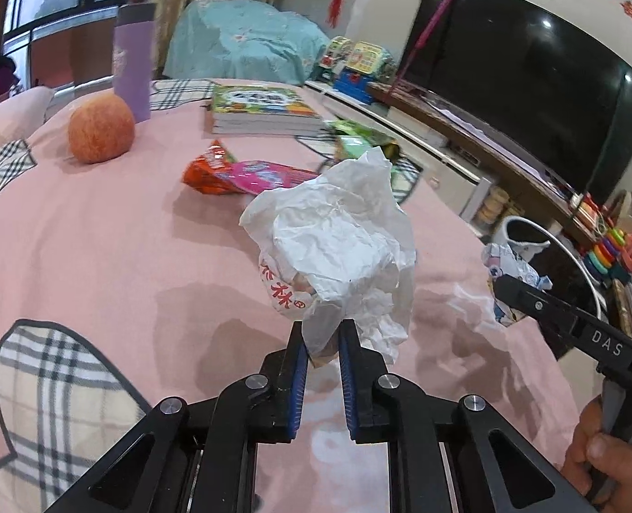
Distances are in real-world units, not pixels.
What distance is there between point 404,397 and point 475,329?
0.180m

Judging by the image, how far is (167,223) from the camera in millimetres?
213

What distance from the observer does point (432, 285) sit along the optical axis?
23.3cm

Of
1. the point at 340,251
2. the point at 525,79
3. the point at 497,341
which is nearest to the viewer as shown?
the point at 340,251

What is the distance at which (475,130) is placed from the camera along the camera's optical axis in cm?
98.4

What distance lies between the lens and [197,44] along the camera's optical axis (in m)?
1.325

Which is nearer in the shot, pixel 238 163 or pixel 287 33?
pixel 238 163

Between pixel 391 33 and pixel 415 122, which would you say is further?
pixel 391 33

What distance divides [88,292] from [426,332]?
0.249m

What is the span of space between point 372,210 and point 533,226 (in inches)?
15.17

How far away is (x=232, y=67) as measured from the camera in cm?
122.1

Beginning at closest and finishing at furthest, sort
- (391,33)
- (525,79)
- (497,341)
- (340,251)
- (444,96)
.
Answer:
(340,251) → (497,341) → (525,79) → (444,96) → (391,33)

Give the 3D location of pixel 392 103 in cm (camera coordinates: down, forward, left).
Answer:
(-71.9, 115.6, -35.5)

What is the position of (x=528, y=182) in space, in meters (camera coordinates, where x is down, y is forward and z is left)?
(-0.286, 0.837, -0.819)

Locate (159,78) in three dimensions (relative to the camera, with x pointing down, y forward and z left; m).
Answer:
(-1.395, 1.636, 1.229)

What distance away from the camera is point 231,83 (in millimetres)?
506

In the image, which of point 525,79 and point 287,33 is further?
point 287,33

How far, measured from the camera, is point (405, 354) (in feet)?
0.585

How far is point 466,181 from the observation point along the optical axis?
1026mm

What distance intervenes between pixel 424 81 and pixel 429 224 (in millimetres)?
1267

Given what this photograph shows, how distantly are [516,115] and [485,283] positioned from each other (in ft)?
3.759

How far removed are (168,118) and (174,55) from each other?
185.9cm

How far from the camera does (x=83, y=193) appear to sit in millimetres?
209
